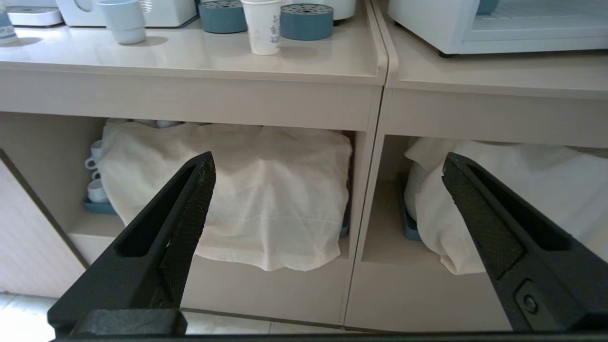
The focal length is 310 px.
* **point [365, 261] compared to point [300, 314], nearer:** point [365, 261]
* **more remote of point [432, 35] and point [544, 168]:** point [544, 168]
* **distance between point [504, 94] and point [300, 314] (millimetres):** 854
